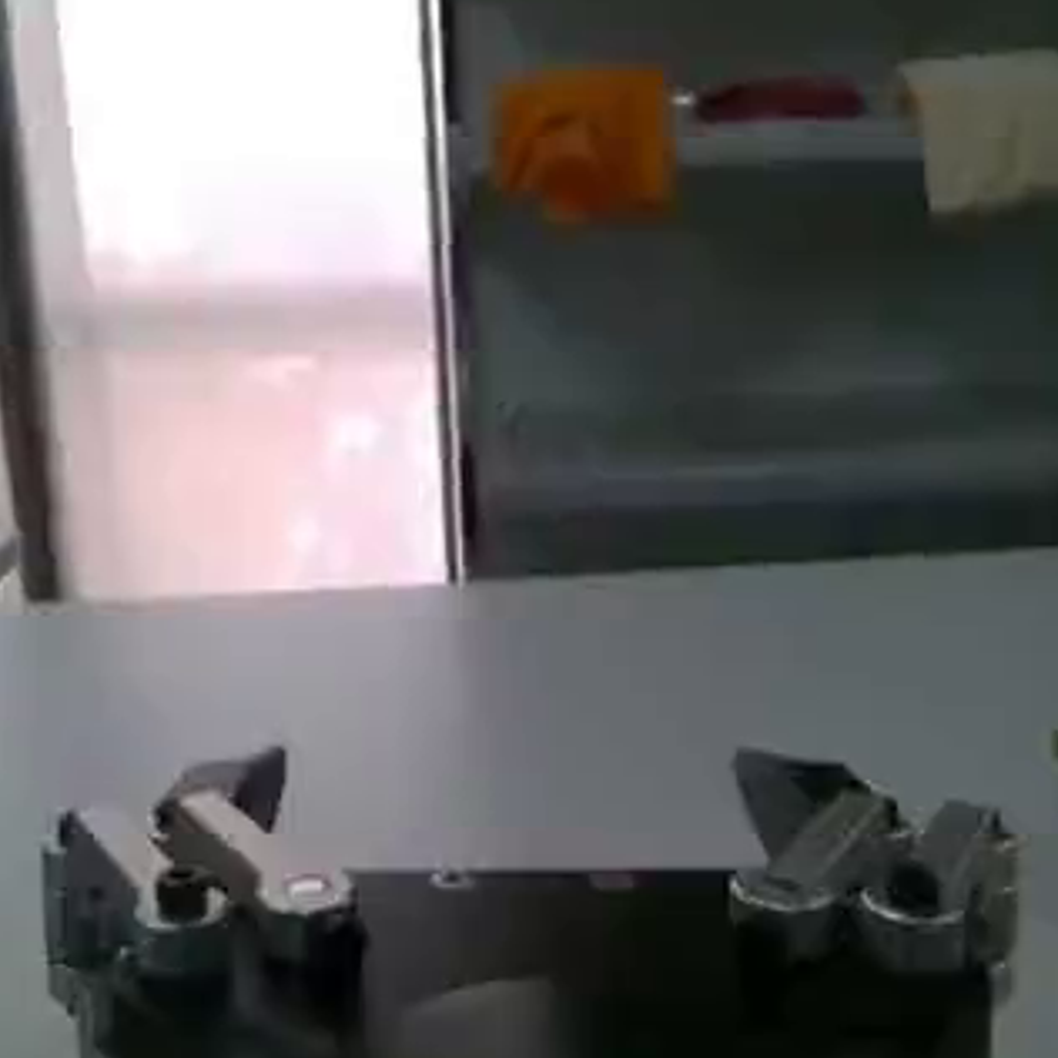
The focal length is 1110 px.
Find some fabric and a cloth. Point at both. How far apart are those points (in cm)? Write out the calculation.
Fabric: pixel (580, 118), depth ≈ 110.7 cm
Cloth: pixel (1012, 112), depth ≈ 113.1 cm
Difference in the image plane ≈ 44.9 cm
Depth difference = 113.1 - 110.7 = 2.4 cm
Straight-line distance = sqrt(difference in the image plane^2 + depth difference^2) = sqrt(44.9^2 + 2.4^2) = 45.0 cm
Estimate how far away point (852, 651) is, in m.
0.536
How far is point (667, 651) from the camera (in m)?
0.548
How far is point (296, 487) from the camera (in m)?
1.778
